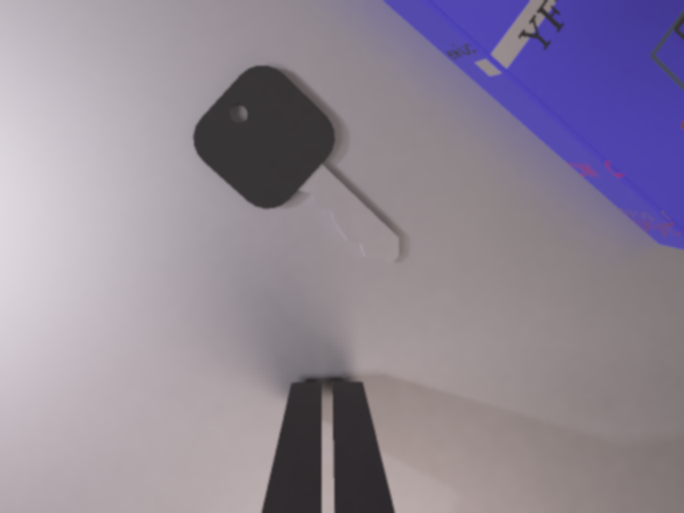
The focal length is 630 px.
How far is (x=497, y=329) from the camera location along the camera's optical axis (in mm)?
160

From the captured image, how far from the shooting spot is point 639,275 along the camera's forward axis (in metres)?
0.166

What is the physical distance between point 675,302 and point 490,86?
7.9 centimetres

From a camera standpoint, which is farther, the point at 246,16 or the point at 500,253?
the point at 500,253

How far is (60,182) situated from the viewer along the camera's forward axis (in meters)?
0.135

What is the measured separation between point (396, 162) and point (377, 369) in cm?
5.1

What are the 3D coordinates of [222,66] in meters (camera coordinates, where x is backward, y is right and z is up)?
(-0.137, -0.026, 0.041)

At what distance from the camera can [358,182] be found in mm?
147

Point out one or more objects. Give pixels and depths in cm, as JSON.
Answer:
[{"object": "key", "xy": [283, 155], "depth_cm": 13.9}]

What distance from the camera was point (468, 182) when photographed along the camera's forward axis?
5.99 inches

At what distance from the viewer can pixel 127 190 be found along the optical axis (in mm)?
137

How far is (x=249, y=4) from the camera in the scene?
0.136 meters

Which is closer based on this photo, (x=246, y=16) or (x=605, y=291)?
(x=246, y=16)

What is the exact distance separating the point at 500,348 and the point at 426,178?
4.8cm

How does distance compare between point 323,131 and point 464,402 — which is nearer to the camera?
point 323,131

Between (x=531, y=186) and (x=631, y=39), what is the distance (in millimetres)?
39

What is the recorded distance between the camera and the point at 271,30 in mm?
138

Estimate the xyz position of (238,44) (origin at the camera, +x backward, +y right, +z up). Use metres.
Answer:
(-0.137, -0.022, 0.046)
